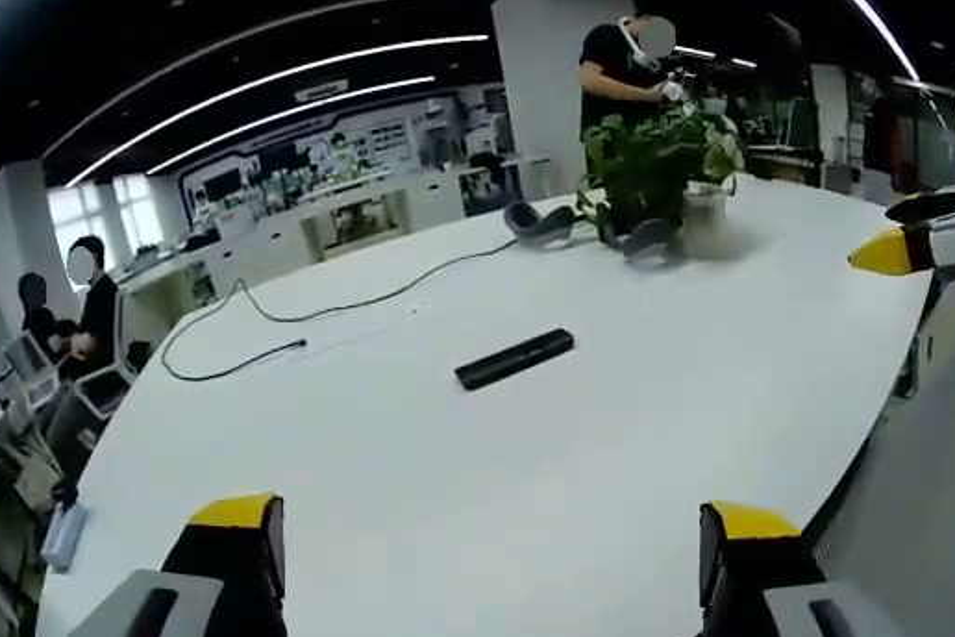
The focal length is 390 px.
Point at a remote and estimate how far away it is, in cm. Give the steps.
Position in the image: (515, 360)
Opposite edges: (460, 381), (573, 336)
Apparent size = √((573 − 460)² + (381 − 336)²) = 122 px
Real size ≈ 15.1 cm
Depth = focal length × real size ÷ apparent size = 390 × 15.1 ÷ 122 = 48.3 cm
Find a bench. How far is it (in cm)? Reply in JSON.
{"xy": [439, 537], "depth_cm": 26.6}
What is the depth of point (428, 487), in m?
0.316
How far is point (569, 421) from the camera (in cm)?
36.4
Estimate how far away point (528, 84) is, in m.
3.040
